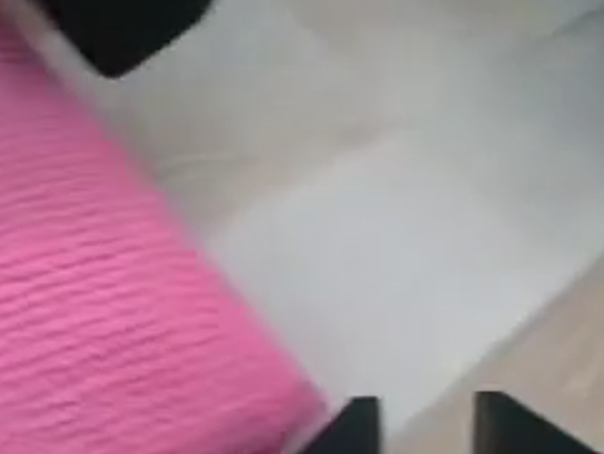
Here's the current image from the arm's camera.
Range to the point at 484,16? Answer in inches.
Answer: Roughly 6.9 inches.
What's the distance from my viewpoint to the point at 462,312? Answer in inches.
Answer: Roughly 5.4 inches.
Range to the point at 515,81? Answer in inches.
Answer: Roughly 6.6 inches.
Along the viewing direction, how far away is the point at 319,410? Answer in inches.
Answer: Roughly 4.6 inches.
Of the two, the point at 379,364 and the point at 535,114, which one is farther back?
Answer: The point at 535,114.
